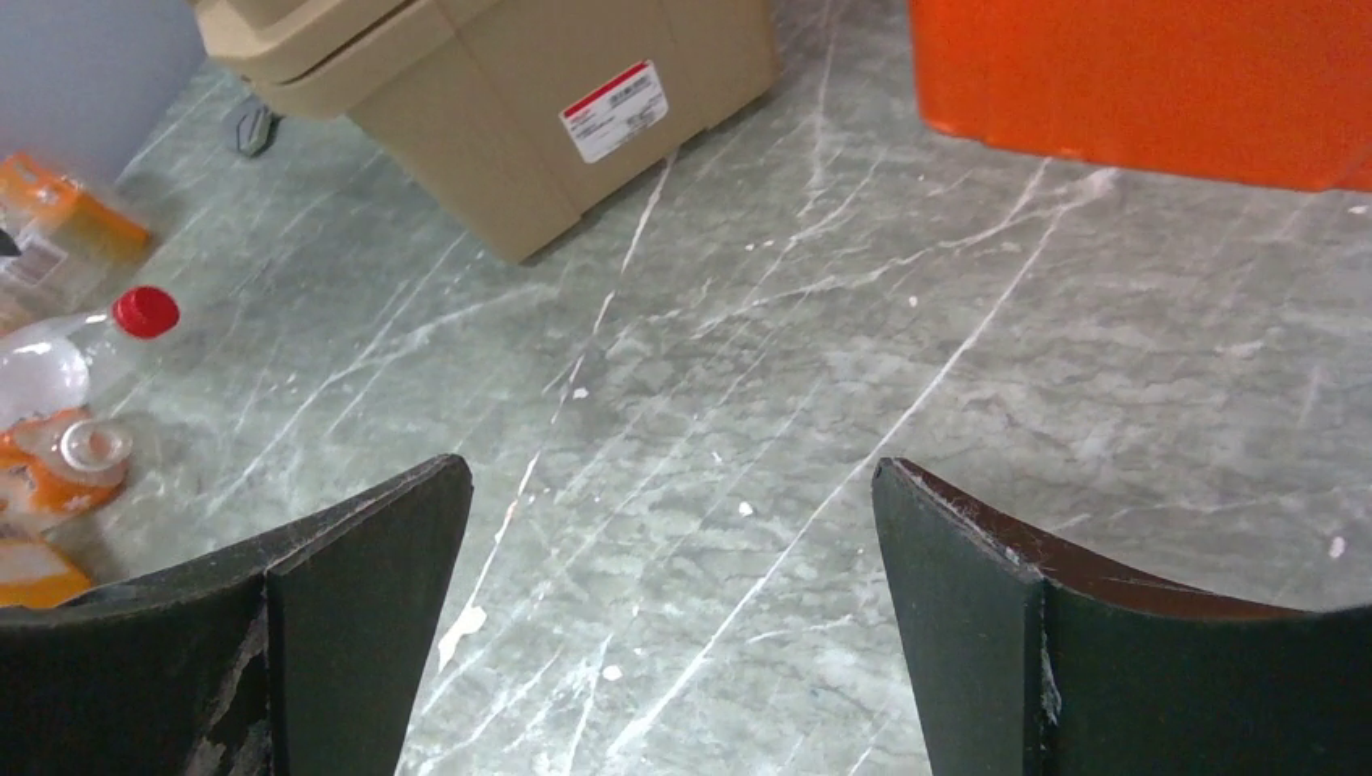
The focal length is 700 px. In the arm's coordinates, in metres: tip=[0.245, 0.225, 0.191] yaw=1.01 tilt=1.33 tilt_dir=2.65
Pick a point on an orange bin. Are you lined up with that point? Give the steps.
Orange bin: pixel (1202, 88)
Spot straight below the gripper: (813, 601)
Offset right in the picture ~ 0.185 m
Offset up in the picture ~ 0.187 m
Picture right, in the arm's axes = (cos(yaw), sin(yaw)) = (cos(1.01), sin(1.01)) = (0.532, 0.847)
Picture up, in the arm's axes = (-sin(yaw), cos(yaw)) = (-0.847, 0.532)
Move = offset right * picture right + offset up * picture up = 0.185 * (0.532, 0.847) + 0.187 * (-0.847, 0.532) = (-0.060, 0.256) m
New position = tip + move = (0.245, 0.225) + (-0.060, 0.256) = (0.185, 0.481) m
Length of the move = sqrt((-0.060)**2 + 0.256**2) = 0.263 m
Lined up (within 0.02 m)? 0.263 >= 0.02, so no
